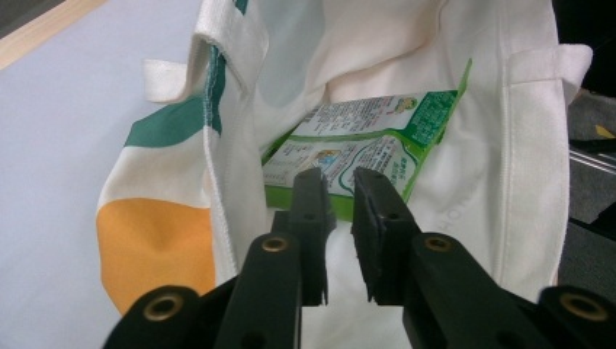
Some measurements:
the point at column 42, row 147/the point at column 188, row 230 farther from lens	The point at column 42, row 147.
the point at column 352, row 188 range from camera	0.17 m.
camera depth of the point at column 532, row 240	0.17 m.
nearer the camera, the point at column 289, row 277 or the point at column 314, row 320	The point at column 289, row 277.
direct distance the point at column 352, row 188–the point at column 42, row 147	0.26 m.
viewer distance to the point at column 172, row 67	0.17 m.
